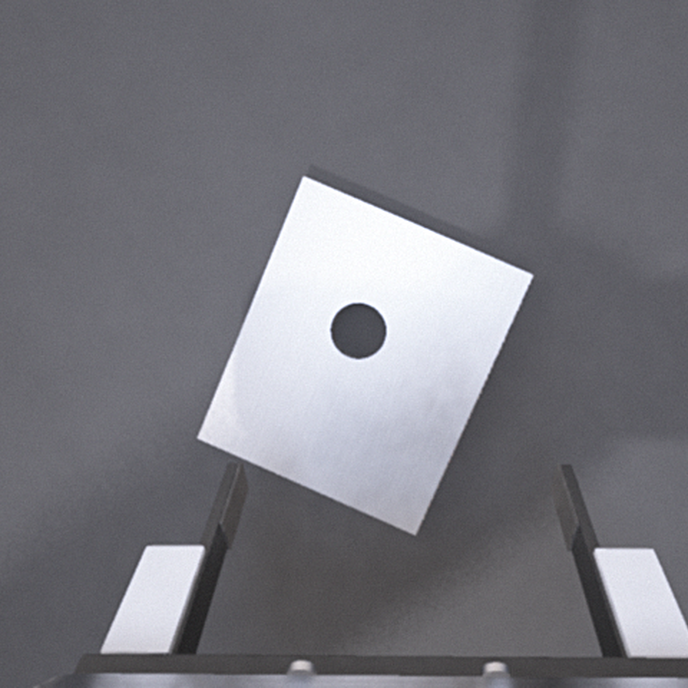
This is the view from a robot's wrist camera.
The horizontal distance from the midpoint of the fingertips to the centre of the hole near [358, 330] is 0.042 m.
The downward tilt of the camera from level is 80 deg.
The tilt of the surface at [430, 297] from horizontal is 0 deg.
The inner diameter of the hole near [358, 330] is 0.020 m.
